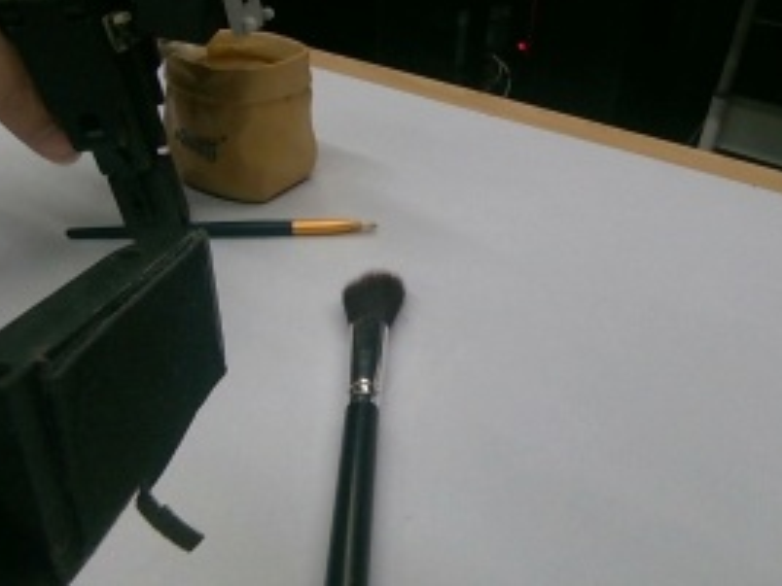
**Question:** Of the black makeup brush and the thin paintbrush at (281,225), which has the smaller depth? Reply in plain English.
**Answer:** The black makeup brush, I think.

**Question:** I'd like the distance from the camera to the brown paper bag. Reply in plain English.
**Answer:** I'd say 0.324 metres.

